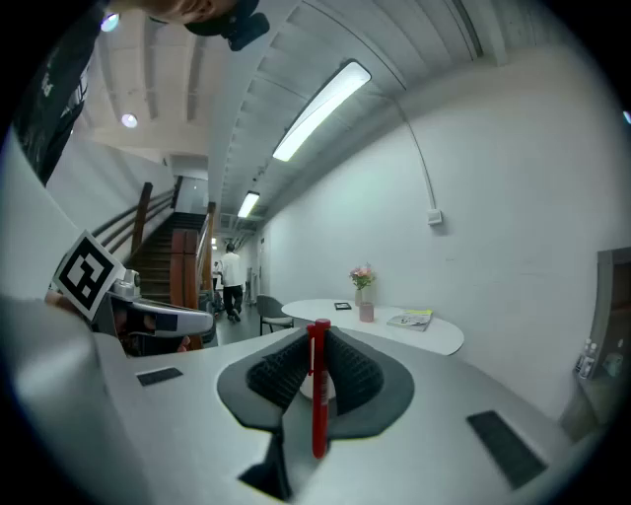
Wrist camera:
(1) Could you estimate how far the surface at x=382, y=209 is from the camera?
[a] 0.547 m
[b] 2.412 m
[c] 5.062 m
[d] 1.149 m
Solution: [d] 1.149 m
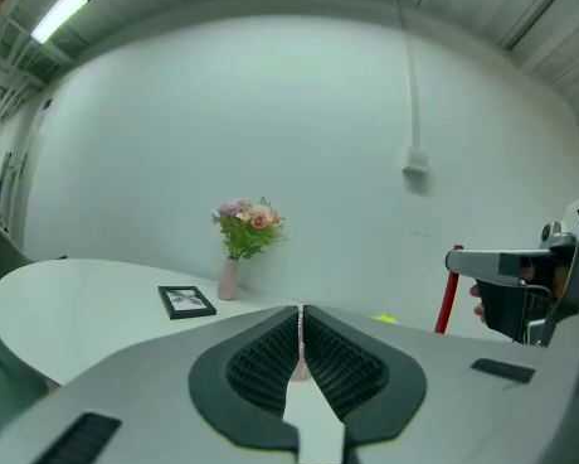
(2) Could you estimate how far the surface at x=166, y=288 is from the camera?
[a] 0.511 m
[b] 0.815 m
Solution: [a] 0.511 m
